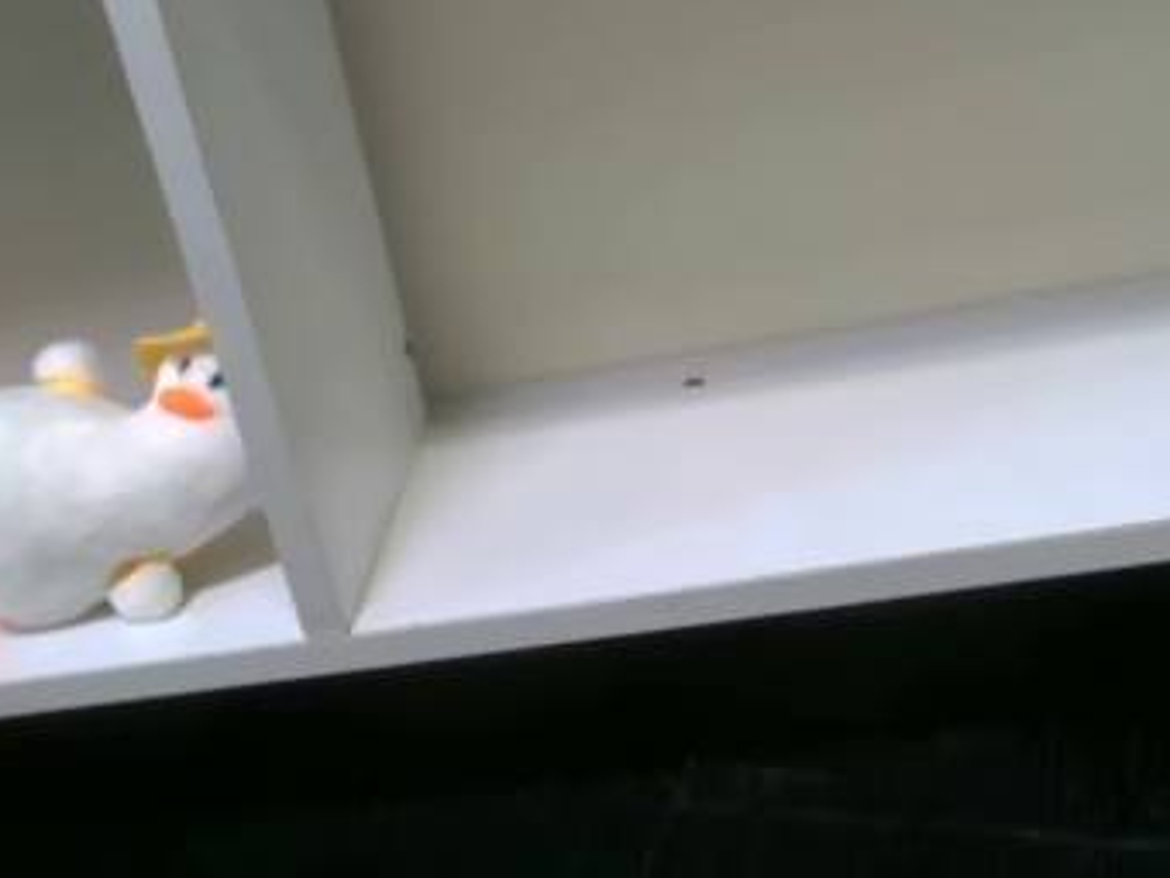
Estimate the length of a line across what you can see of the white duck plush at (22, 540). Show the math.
True span: about 7.6 cm
Opposite edges: (1, 389), (35, 628)
Apparent span = sqrt((35 - 1)^2 + (628 - 389)^2) = 241 px
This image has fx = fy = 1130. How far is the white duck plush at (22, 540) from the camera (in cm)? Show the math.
Depth = focal length * true span / apparent span = 1130 * 7.6 / 241 = 35.6 cm
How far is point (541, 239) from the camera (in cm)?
46.8
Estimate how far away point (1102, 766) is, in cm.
34.4
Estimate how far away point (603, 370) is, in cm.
48.9
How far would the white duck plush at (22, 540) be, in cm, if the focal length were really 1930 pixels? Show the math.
Depth = focal length * true span / apparent span = 1930 * 7.6 / 241 = 60.9 cm
